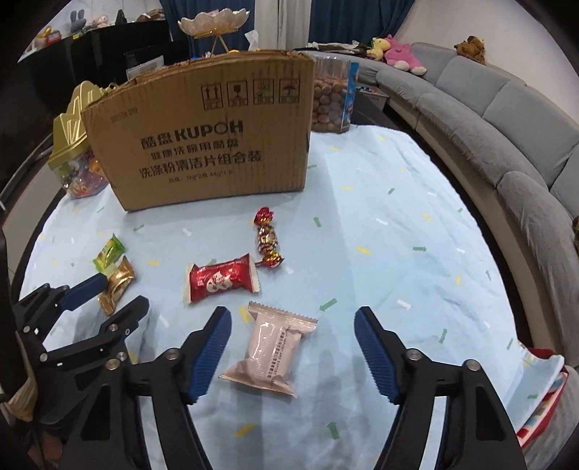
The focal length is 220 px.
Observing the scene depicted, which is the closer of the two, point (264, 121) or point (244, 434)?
point (244, 434)

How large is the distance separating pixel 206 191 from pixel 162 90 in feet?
0.407

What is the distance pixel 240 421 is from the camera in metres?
0.119

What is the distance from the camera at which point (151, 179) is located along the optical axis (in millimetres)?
198

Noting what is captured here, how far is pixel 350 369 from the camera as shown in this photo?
5.67 inches

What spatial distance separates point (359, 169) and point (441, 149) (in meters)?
0.943

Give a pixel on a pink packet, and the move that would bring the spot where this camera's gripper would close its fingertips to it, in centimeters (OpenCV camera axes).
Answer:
(270, 347), offset (-1.6, 2.6, 0.2)

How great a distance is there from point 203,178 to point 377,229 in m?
0.191

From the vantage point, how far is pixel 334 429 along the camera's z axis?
117 mm

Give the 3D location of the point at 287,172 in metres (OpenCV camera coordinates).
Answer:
(-0.006, -0.080, 0.227)

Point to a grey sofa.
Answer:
(507, 126)

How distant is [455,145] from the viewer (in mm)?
712

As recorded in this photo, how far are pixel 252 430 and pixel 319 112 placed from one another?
0.420 metres

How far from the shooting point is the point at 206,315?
16.6 centimetres

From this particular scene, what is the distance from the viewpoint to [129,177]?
0.187 metres

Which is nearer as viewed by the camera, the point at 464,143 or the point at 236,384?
the point at 236,384

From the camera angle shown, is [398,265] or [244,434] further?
[398,265]

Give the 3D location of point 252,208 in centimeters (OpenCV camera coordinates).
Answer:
(-4.4, -4.4, 23.6)

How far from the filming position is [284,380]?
12.6 centimetres
